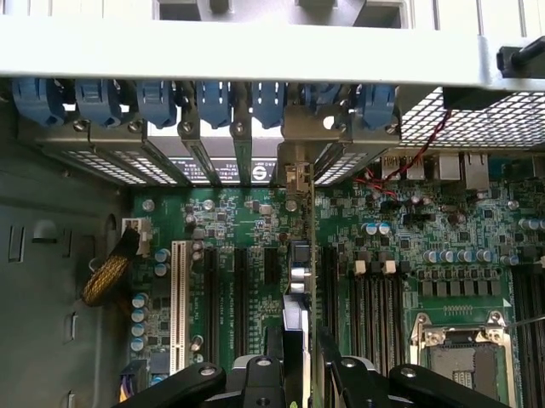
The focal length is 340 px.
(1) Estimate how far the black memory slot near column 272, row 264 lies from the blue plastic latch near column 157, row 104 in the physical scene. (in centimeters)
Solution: 14.4
